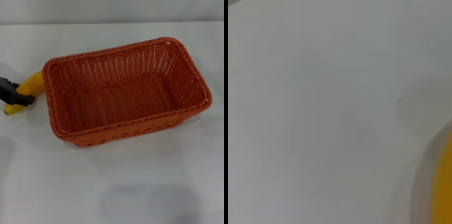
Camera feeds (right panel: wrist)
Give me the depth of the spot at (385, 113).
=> 30 cm
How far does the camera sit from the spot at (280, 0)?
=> 37 cm
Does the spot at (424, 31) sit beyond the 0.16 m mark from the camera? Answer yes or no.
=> yes
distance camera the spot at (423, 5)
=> 35 cm
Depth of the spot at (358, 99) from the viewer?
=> 30 cm
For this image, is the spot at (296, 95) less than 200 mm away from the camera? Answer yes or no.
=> no
